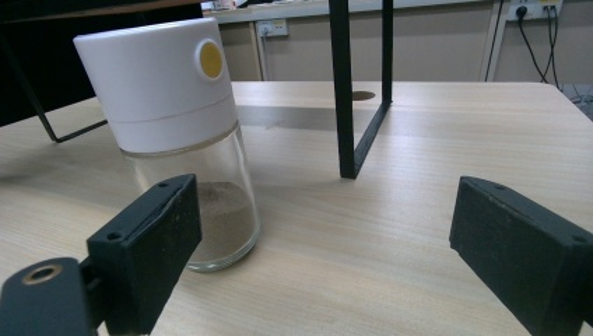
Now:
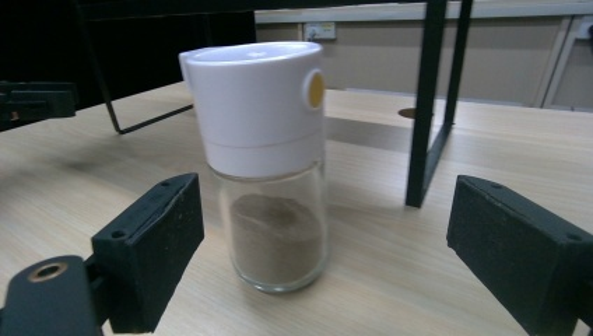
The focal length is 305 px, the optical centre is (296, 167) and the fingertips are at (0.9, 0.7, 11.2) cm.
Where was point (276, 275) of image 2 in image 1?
[205, 251]
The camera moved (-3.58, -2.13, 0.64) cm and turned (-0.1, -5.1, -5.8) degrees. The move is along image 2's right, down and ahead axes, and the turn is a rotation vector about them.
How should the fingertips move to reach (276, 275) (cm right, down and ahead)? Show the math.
Same point in image 1: (205, 251)
Lens distortion: small
With the camera's turn undone = (205, 251) rotated by (0.1, 5.1, 5.8) degrees = (226, 240)
Parallax in x = 226 − 276 = -50 px
Pixels from centre = 226 − 296 = -70 px
Depth = (focal length × move right − pixels from centre × move ahead) ÷ parallax = (305 × (-3.58) − (-70) × 0.64) ÷ (-50) = (-1091.9 − (-44.8)) ÷ (-50) = -1047.1 ÷ (-50) = 20.9 cm
Right of the camera = (x − centre x) × depth ÷ focal length = (276 − 296) × 20.9 ÷ 305 = -1.4 cm
Down from the camera = (y − centre y) × depth ÷ focal length = (275 − 167) × 20.9 ÷ 305 = 7.4 cm
Offset = (right, down, depth) − fingertips = (-1.4, 7.4, 20.9) − (0.9, 0.7, 11.2) = (-2.3, 6.7, 9.7) cm
Is that point where the fingertips would close? no
